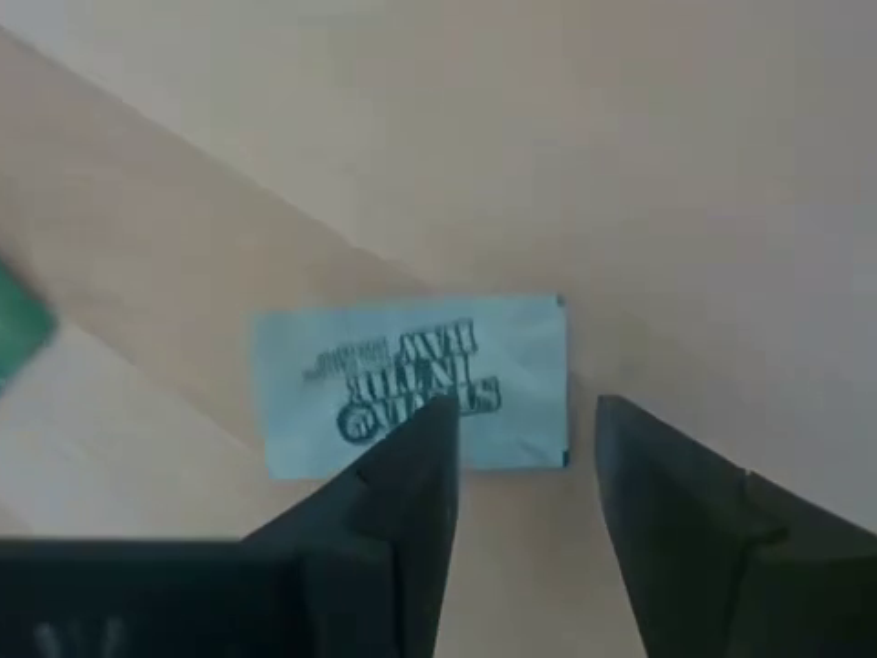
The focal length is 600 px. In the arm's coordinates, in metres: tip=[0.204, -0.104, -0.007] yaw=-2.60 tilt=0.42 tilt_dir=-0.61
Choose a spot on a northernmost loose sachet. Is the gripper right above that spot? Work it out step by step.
Northernmost loose sachet: pixel (413, 386)
Going straight down, the gripper lands at: (532, 421)
Gap right in the picture ~ -0.023 m
Gap up in the picture ~ 0.007 m
Picture right, in the arm's axes = (cos(yaw), sin(yaw)) = (cos(-2.60), sin(-2.60)) = (-0.857, -0.516)
Picture up, in the arm's axes = (-sin(yaw), cos(yaw)) = (0.516, -0.857)
Move = gap right * picture right + gap up * picture up = -0.023 * (-0.857, -0.516) + 0.007 * (0.516, -0.857) = (0.023, 0.006) m
New position = tip + move = (0.204, -0.104) + (0.023, 0.006) = (0.227, -0.098) m
Distance to move = sqrt(0.023**2 + 0.006**2) = 0.024 m
Lined up (within 0.02 m)? 0.024 >= 0.02, so no
